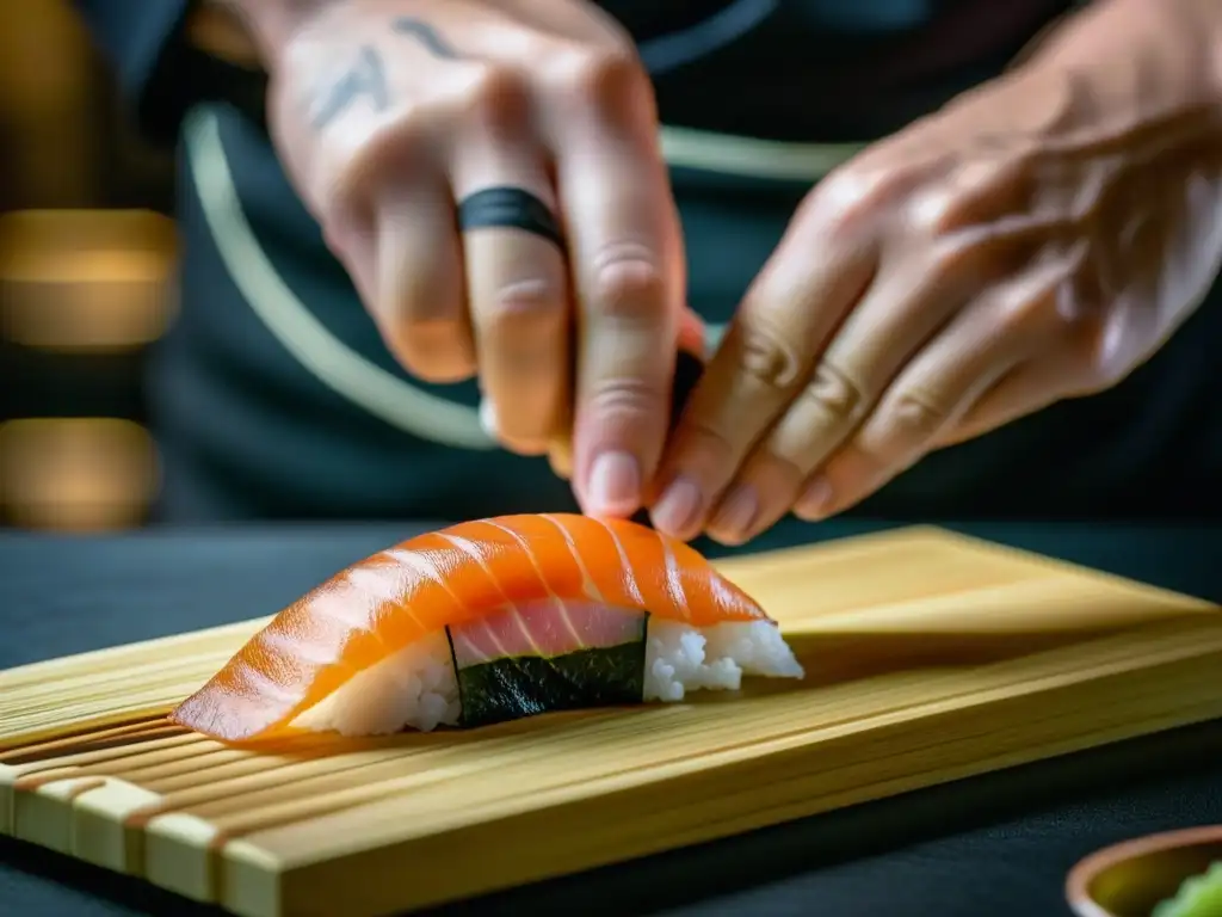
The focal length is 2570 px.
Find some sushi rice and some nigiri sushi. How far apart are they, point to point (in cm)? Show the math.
Sushi rice: at (439, 699), depth ≈ 45.0 cm
Nigiri sushi: at (494, 635), depth ≈ 46.2 cm
Gap in the image plane ≈ 1.4 cm
Depth gap = 46.2 - 45.0 = 1.2 cm
Total distance = √(gap in the image plane² + depth gap²) = √(1.4² + 1.2²) = 1.8 cm
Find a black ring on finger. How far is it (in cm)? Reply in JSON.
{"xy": [508, 213], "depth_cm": 49.1}
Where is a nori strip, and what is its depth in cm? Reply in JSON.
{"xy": [554, 683], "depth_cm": 46.3}
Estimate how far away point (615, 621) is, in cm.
47.3
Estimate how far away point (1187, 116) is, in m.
0.560
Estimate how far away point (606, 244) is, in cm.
49.2
